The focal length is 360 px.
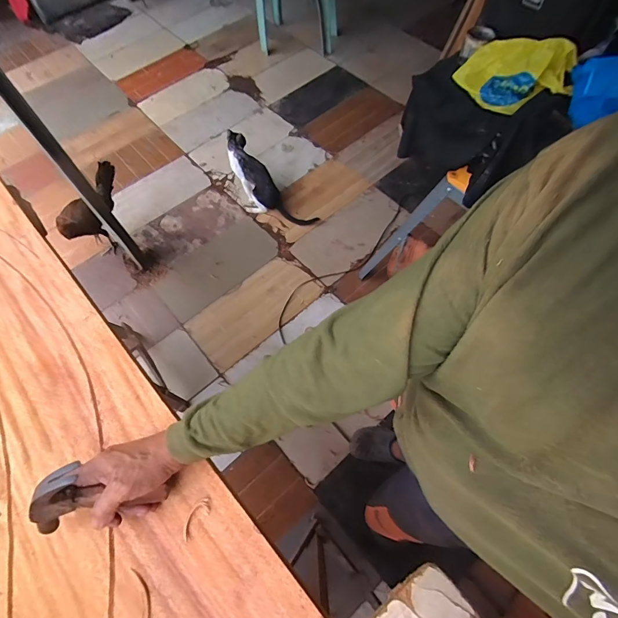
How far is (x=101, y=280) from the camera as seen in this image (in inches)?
67.68

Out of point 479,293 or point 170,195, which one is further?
point 170,195

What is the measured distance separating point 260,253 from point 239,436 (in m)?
1.441

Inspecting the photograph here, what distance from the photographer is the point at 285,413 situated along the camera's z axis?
41.1 cm

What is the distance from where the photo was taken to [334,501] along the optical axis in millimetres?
1299

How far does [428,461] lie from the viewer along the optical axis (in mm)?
416

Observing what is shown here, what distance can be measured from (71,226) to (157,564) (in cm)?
150.2

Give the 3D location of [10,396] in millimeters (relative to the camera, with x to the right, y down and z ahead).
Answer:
(-452, 133, 549)

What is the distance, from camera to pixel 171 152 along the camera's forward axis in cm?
212.5

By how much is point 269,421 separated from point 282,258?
4.577 feet

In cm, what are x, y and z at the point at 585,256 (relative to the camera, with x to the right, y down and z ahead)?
(15.6, -3.0, 20.5)

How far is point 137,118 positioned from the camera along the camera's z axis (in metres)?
2.233

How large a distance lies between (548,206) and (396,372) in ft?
0.595

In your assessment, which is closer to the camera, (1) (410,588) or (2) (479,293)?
(2) (479,293)

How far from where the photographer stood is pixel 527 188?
0.753 ft

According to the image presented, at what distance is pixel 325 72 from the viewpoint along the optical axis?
238.4 cm

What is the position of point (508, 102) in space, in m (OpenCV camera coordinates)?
(0.439, -0.453, 0.797)

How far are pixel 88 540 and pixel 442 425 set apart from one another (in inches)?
18.38

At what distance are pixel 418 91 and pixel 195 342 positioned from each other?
1222 mm

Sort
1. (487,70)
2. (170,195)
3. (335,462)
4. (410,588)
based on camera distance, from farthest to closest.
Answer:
(170,195) > (335,462) > (487,70) > (410,588)

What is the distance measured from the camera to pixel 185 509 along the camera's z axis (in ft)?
1.550

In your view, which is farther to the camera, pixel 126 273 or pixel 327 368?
pixel 126 273

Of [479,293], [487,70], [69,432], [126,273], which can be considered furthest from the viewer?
[126,273]
